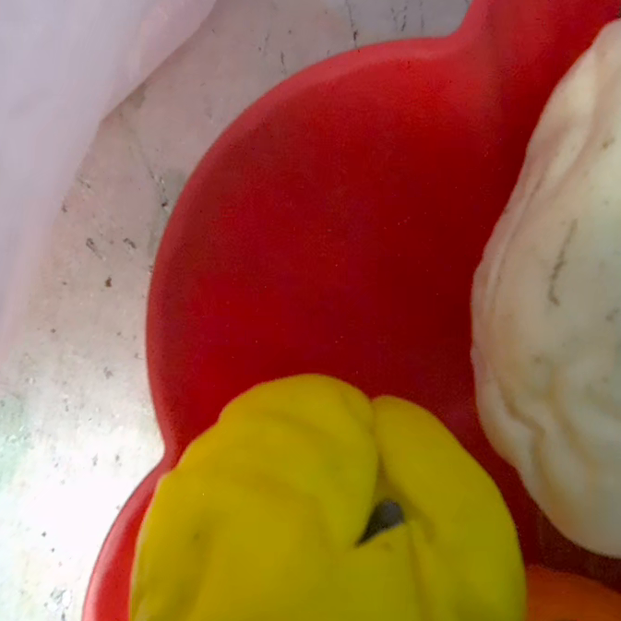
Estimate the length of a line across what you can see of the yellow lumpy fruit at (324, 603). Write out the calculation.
Real size ≈ 5.8 cm
Edge pixels: (129, 603), (526, 603)
Size in the image = 526 − 129 = 397 px
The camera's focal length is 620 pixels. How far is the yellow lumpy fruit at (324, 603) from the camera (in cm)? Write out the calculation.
Depth = focal length × real size / size in the image = 620 × 5.8 / 397 = 9.1 cm
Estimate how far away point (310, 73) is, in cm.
11.2
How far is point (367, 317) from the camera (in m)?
0.14
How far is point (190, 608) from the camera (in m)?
0.09
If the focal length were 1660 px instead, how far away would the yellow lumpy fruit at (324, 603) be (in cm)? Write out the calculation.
Depth = focal length × real size / size in the image = 1660 × 5.8 / 397 = 24.3 cm
